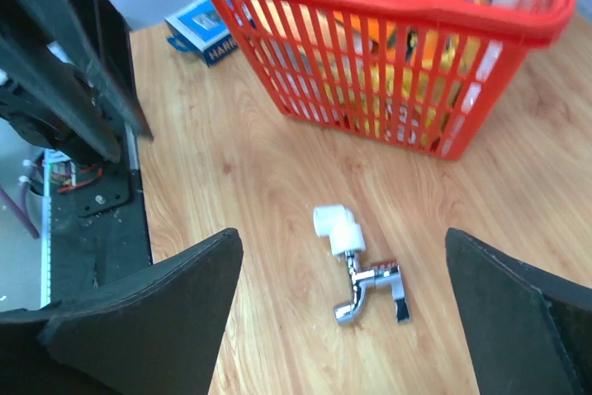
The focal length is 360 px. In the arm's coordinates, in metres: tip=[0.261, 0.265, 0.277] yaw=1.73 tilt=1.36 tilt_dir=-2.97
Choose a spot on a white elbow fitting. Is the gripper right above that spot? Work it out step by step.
White elbow fitting: at (336, 226)
Spot straight below the gripper: (352, 325)
Error right in the picture ~ -0.017 m
Error up in the picture ~ 0.098 m
Picture right, in the arm's axes = (cos(yaw), sin(yaw)) = (cos(1.73), sin(1.73)) = (-0.159, 0.987)
Picture up, in the arm's axes = (-sin(yaw), cos(yaw)) = (-0.987, -0.159)
Move = error right * picture right + error up * picture up = -0.017 * (-0.159, 0.987) + 0.098 * (-0.987, -0.159) = (-0.094, -0.032) m
Goal = tip + move = (0.261, 0.265) + (-0.094, -0.032) = (0.167, 0.233) m
Distance to move = sqrt((-0.094)**2 + (-0.032)**2) = 0.099 m
Lined up (within 0.02 m)? 0.099 >= 0.02, so no
